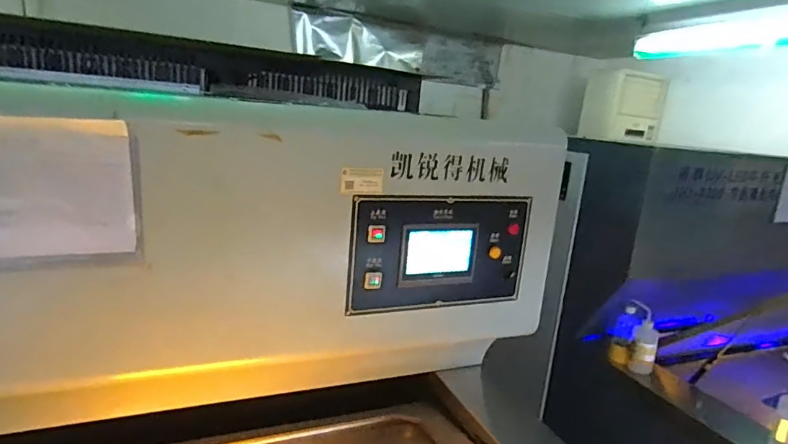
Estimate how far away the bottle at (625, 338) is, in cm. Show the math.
Opposite edges: (632, 303), (613, 362)
True size: about 19.4 cm
Apparent size = sqrt((632 - 613)^2 + (362 - 303)^2) = 62 px
Focal length: about 470 px
Depth = focal length * true size / apparent size = 470 * 19.4 / 62 = 147.1 cm
